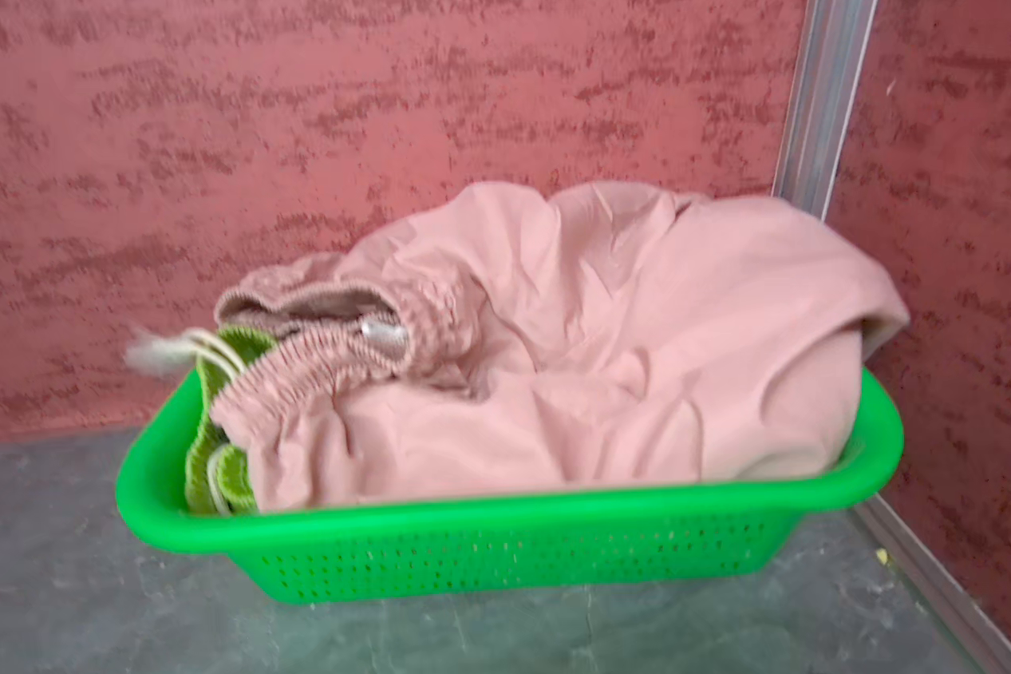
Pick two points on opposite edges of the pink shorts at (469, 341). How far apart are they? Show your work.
Real size ≈ 41.1 cm
Edges: (129, 364), (908, 313)
Size in the image = √((908 - 129)² + (364 - 313)²) = 781 px
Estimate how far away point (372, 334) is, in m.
0.296
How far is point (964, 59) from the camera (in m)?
0.303
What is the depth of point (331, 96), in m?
0.371
